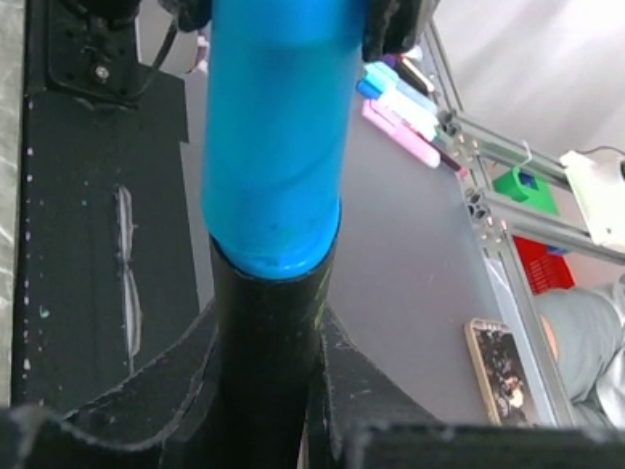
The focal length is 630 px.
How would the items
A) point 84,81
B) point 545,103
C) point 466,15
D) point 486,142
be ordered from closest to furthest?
point 84,81, point 486,142, point 466,15, point 545,103

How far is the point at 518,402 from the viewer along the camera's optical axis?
623 millimetres

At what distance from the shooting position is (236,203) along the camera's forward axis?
7.2cm

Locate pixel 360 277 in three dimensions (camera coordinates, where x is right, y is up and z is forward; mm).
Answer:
(43, -38, 562)

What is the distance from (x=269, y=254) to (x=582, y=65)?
1442 mm

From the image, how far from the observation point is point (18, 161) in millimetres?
402

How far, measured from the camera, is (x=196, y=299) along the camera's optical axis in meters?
0.434

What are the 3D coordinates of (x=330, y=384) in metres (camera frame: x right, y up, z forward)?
(0.003, -0.021, 0.090)

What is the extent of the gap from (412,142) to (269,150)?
66.5cm

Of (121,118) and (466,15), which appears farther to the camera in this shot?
(466,15)

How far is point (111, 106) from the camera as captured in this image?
0.461 metres

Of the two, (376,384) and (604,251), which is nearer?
(376,384)

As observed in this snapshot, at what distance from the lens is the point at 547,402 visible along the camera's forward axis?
671mm

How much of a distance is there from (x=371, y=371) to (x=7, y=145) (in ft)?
1.222

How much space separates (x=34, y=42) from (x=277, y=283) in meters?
0.434

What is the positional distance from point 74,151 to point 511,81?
1.129 meters

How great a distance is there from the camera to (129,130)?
462mm

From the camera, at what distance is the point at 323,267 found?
83 mm

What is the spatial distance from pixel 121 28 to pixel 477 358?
43.8 cm

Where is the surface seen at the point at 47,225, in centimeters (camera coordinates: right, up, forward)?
(-16.5, 0.6, 38.9)

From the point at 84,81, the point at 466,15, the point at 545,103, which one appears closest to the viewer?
the point at 84,81

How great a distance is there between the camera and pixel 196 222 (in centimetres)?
46.7

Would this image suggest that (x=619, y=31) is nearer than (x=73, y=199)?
No
